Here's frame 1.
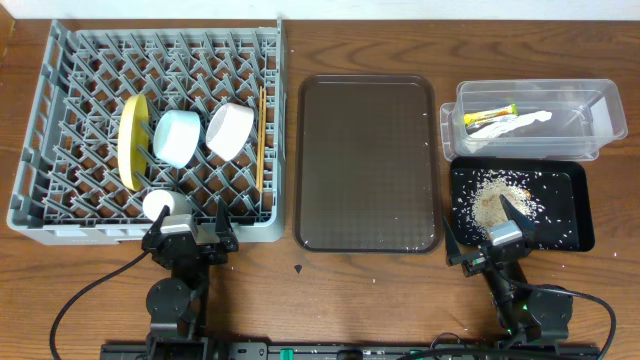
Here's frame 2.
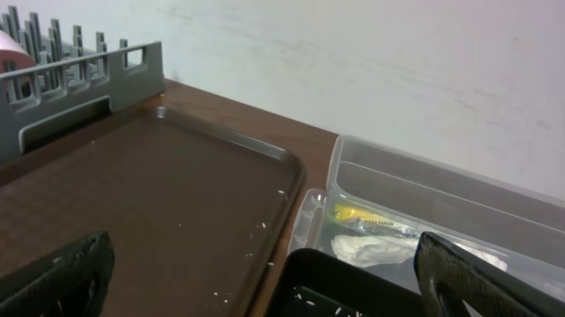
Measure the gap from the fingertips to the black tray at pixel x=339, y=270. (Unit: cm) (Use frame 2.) 20.8 centimeters
